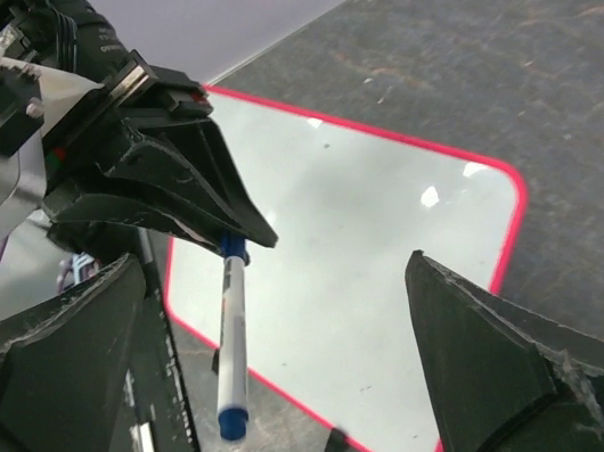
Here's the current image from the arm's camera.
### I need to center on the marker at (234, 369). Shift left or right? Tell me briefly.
The marker at (234, 369) lies to the gripper's left.

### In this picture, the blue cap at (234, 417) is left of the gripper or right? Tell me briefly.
The blue cap at (234, 417) is positioned to the gripper's left.

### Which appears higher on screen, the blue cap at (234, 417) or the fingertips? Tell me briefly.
The fingertips are higher in the photo.

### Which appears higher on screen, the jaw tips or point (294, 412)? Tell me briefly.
The jaw tips are higher in the camera image.

